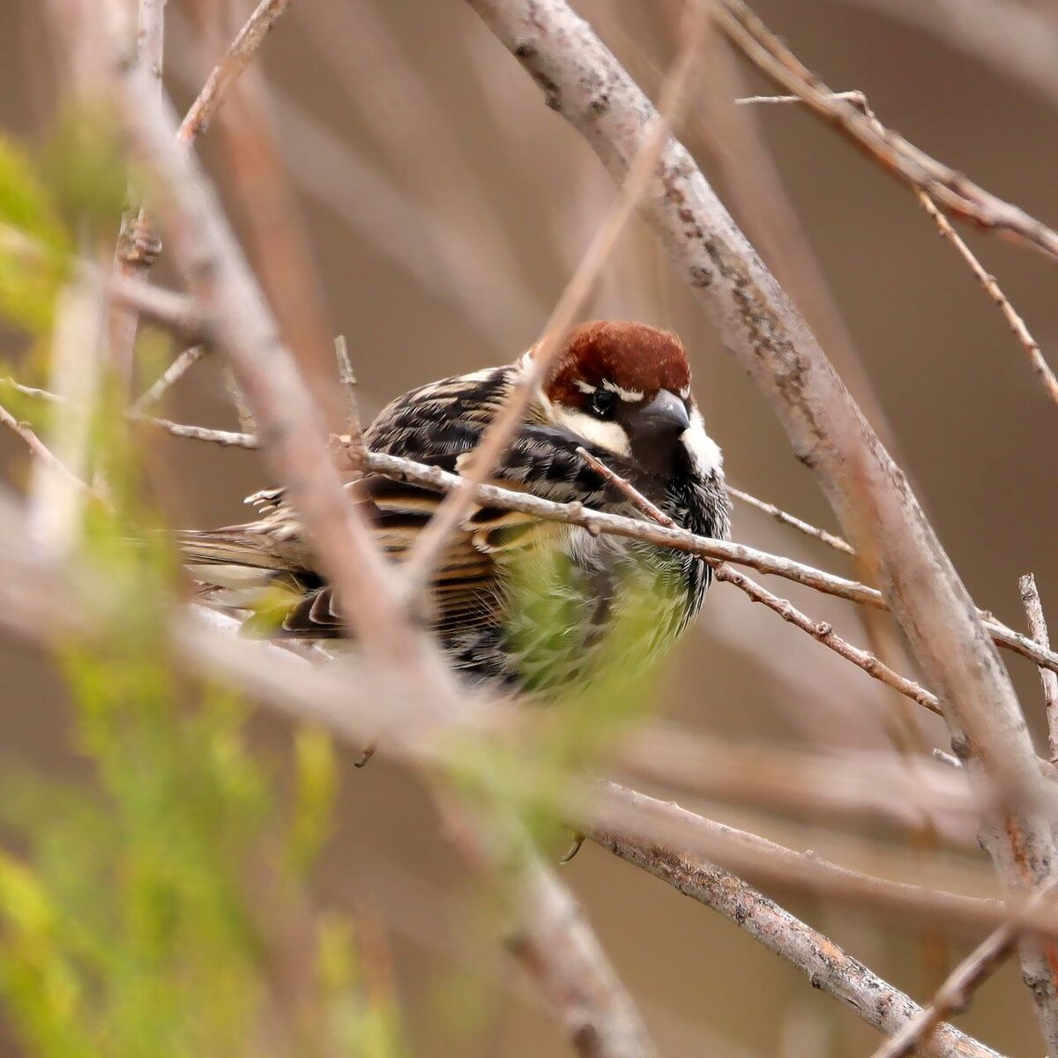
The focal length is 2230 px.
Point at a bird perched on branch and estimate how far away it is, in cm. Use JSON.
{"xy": [506, 554], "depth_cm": 44.4}
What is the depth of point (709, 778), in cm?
23.2
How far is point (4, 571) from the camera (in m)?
0.23
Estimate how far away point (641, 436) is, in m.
0.46
